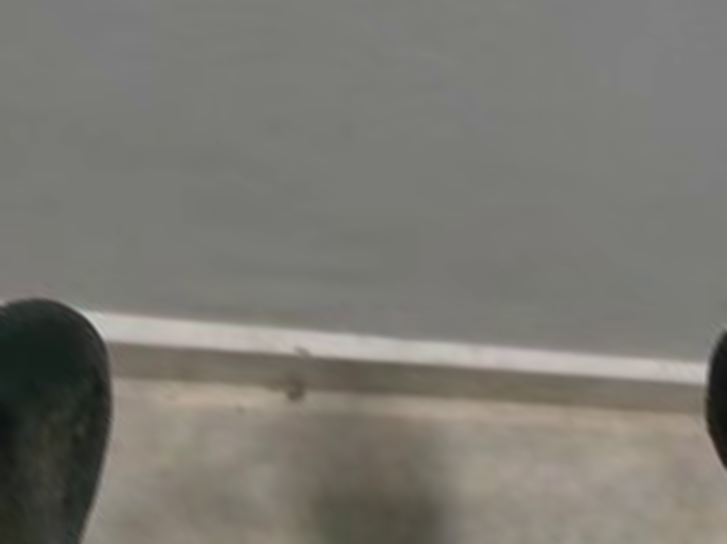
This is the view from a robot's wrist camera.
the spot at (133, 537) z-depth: 26 inches
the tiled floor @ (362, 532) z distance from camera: 28 inches
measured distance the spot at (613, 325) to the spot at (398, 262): 7 inches
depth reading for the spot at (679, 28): 13 inches
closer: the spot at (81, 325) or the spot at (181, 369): The spot at (81, 325)
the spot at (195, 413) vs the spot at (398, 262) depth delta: 7 inches
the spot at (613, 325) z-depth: 25 inches
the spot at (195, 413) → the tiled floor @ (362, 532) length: 6 inches
